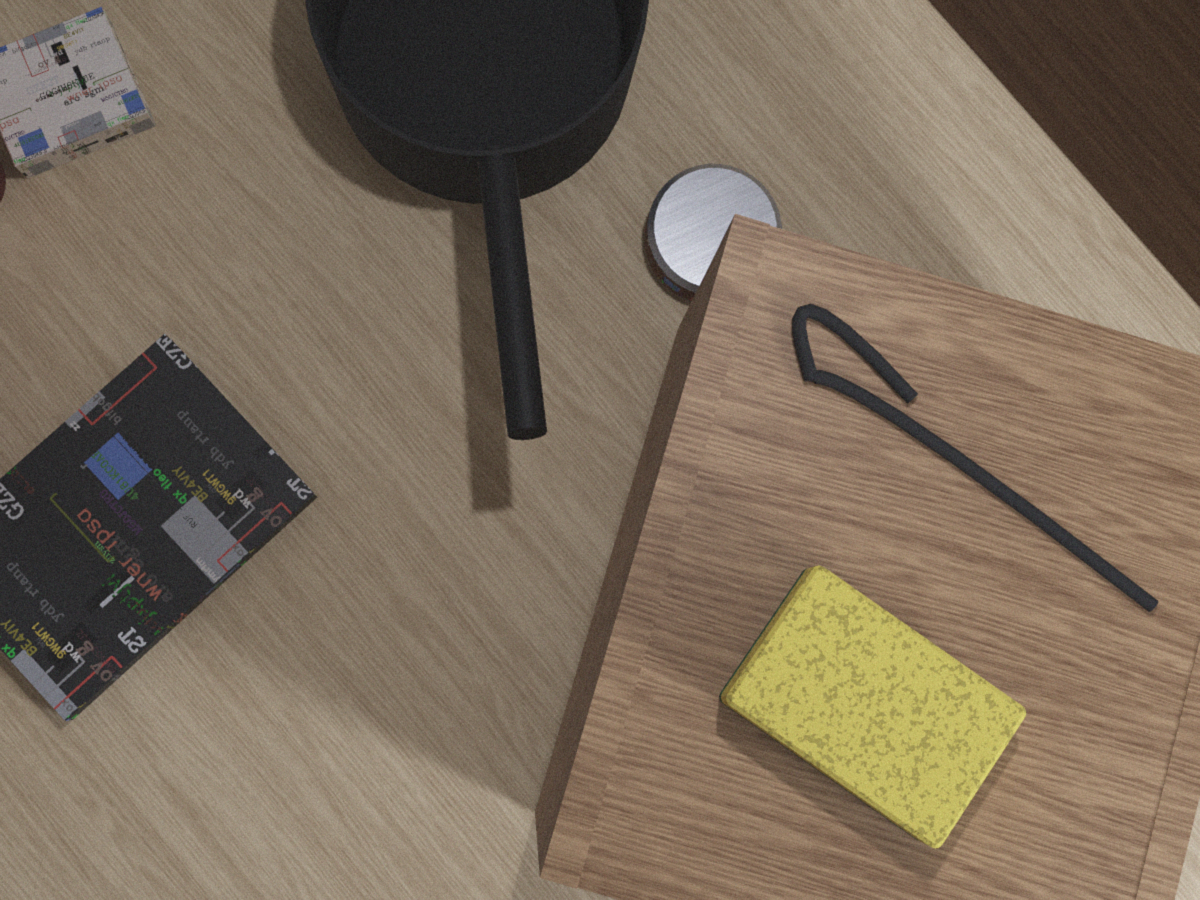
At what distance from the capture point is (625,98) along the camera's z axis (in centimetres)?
105.9

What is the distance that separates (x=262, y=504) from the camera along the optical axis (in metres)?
1.012

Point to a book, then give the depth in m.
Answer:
(131, 524), 1.007 m

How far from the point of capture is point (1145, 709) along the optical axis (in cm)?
75.2

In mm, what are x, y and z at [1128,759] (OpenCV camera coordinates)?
(241, 141, 749)

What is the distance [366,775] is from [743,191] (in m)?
0.432

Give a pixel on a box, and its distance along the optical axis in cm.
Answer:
(68, 93), 102.6 cm

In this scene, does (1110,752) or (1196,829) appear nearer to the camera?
(1110,752)

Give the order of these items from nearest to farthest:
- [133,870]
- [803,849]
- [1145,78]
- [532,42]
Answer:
1. [803,849]
2. [133,870]
3. [532,42]
4. [1145,78]

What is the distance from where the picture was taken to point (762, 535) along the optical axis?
75.3cm

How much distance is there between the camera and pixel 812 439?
2.492 ft

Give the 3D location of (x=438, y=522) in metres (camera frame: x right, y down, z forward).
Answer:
(-0.102, 0.046, 1.034)

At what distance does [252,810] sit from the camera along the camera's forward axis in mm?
1008

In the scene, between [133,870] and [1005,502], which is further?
[133,870]

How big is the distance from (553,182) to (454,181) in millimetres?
74

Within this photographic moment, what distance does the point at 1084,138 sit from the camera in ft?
6.236

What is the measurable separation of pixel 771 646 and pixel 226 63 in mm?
575

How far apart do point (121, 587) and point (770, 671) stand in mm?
464

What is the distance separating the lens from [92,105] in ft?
3.366
